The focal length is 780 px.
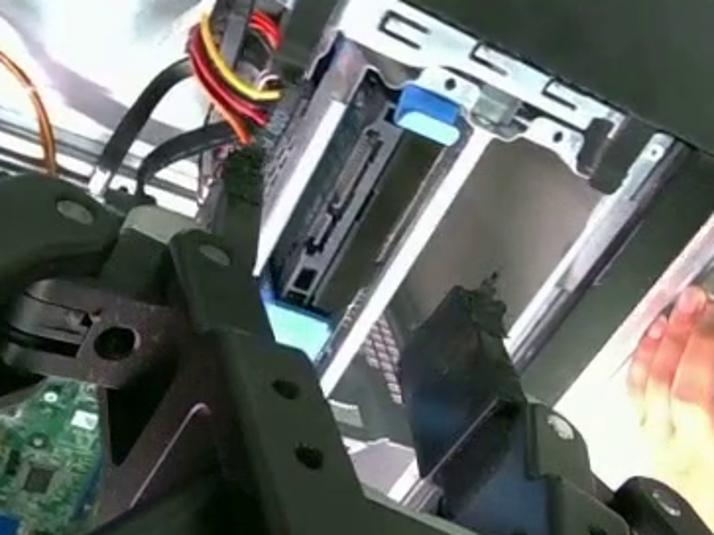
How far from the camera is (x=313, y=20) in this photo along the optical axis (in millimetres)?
179

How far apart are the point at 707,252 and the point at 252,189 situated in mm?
388

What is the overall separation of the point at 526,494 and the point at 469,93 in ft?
0.42

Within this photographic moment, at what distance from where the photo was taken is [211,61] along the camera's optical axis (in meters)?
0.20

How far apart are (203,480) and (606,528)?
0.05m

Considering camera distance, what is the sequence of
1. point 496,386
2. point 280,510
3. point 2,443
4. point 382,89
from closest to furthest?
point 280,510 < point 496,386 < point 382,89 < point 2,443

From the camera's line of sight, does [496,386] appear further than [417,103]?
No

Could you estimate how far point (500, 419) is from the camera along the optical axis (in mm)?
122

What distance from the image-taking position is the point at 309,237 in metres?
0.23

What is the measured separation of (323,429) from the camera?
0.08m

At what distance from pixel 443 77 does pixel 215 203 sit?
3.50 inches

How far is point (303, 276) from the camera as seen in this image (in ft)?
0.78

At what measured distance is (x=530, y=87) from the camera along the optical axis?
0.20 meters

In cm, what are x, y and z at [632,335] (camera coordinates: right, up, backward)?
(16.5, -4.1, -48.3)

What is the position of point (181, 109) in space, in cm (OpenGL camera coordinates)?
(-8.0, 7.2, -35.5)

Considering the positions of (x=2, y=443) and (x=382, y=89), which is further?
(x=2, y=443)

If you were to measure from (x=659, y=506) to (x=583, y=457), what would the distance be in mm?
12

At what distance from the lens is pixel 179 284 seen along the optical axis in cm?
10.1

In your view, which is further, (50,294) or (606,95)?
(606,95)

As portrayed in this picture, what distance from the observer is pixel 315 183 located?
0.23m

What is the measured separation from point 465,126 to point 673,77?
53mm

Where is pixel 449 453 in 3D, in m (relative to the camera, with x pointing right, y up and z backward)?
(0.015, -0.030, -0.126)

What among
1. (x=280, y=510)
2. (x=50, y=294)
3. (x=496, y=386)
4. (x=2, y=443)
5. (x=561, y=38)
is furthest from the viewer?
(x=2, y=443)
